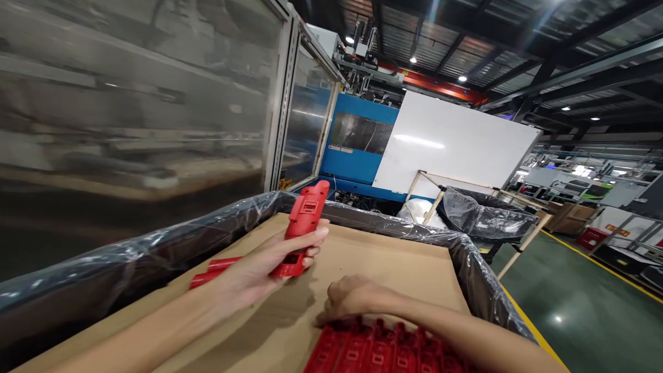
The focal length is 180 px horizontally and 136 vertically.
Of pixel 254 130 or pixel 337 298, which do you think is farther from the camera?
pixel 254 130

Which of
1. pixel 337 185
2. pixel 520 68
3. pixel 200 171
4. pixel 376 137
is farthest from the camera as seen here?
pixel 520 68

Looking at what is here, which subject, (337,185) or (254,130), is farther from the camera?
(337,185)

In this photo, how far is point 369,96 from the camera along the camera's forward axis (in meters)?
1.752

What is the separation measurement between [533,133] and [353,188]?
175.0 cm

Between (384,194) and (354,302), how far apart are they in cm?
147.9

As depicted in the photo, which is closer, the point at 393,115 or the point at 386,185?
the point at 393,115

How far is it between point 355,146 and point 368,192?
0.581 metres

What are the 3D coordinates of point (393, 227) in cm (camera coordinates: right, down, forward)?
(18.0, 16.9, 51.7)

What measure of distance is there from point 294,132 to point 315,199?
4.957 feet

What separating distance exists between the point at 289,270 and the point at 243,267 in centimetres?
4.8

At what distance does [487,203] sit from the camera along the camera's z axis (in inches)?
53.08

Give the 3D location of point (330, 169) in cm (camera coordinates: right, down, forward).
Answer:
(0.1, -20.9, 182.8)

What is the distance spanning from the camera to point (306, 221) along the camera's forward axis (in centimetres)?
26.2

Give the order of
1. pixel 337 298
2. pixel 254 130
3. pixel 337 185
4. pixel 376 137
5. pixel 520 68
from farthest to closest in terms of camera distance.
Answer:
1. pixel 520 68
2. pixel 337 185
3. pixel 376 137
4. pixel 254 130
5. pixel 337 298

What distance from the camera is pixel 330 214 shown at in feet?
1.912

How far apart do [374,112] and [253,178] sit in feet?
3.635

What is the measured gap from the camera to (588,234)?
2.482m

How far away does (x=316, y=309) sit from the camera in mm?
328

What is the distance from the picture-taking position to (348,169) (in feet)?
5.572

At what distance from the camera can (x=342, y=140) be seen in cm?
171.3

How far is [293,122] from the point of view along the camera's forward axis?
170.4 centimetres

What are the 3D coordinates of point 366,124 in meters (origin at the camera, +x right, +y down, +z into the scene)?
(0.303, -0.733, 1.594)
